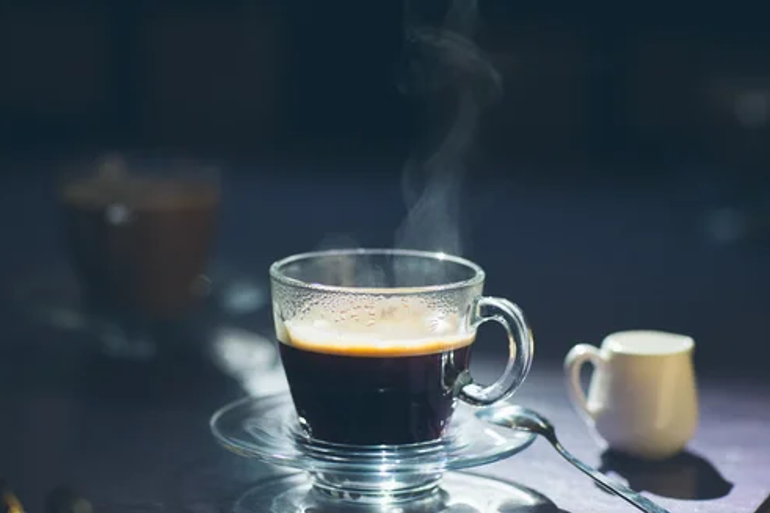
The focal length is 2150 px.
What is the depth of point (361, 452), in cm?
91.6
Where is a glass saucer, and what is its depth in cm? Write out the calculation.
Pixel: (361, 465)
Edges: (214, 433), (530, 443)
Apparent size = √((530 − 214)² + (443 − 433)²) = 316 px
Physical size ≈ 13.5 cm
Depth = focal length × physical size / apparent size = 2150 × 13.5 / 316 = 91.9 cm
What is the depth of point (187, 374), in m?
1.15
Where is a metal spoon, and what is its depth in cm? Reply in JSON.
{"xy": [602, 480], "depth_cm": 90.7}
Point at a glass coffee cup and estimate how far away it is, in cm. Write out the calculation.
Pixel: (386, 344)
Edges: (276, 334), (530, 353)
Apparent size = √((530 − 276)² + (353 − 334)²) = 255 px
Physical size ≈ 10.9 cm
Depth = focal length × physical size / apparent size = 2150 × 10.9 / 255 = 91.9 cm
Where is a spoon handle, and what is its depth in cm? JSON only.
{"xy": [629, 494], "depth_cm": 89.3}
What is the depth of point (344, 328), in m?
0.92
